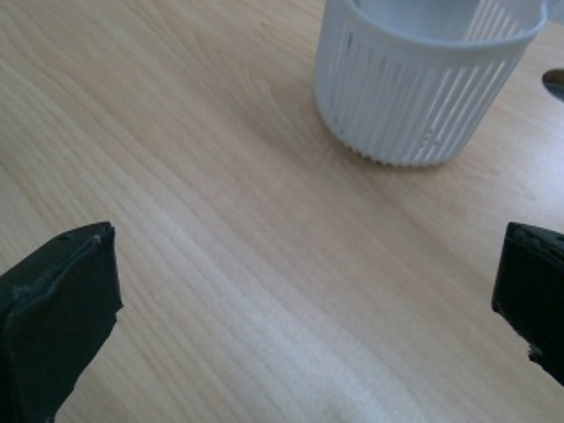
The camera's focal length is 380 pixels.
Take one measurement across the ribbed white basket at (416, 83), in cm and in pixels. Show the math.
Physical size ≈ 10.4 cm
Opposite edges: (314, 83), (503, 83)
Size in the image = 503 − 314 = 189 px
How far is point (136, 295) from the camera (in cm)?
19.3
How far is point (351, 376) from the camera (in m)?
0.174
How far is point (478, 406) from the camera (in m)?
0.169
